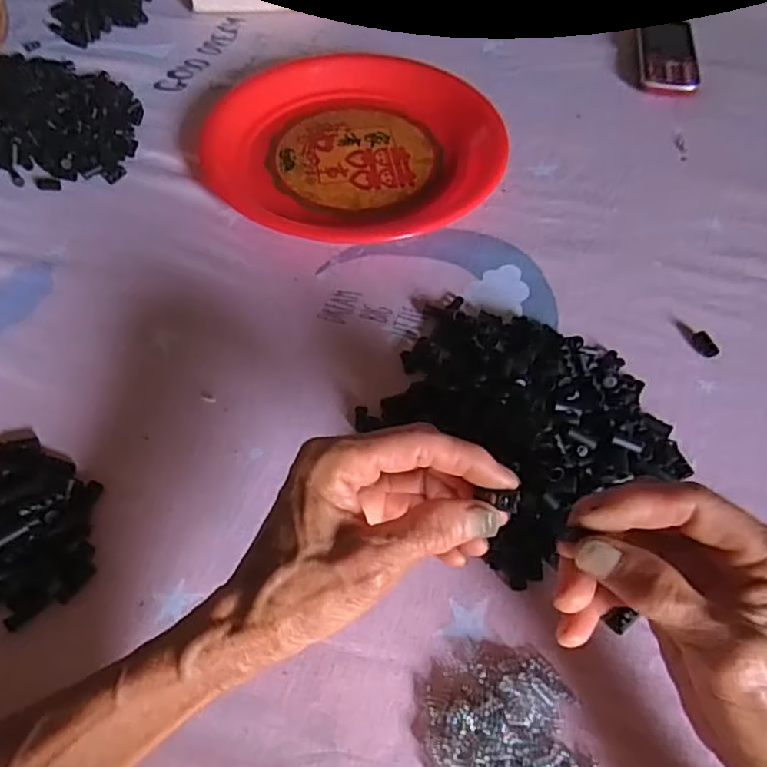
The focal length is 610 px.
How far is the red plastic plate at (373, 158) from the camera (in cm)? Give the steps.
Opposite edges: (194, 148), (509, 148)
Physical size ~ 28.3 cm
Size in the image = 509 - 194 = 315 px
Distance from the camera = focal length * physical size / size in the image = 610 * 28.3 / 315 = 54.8 cm
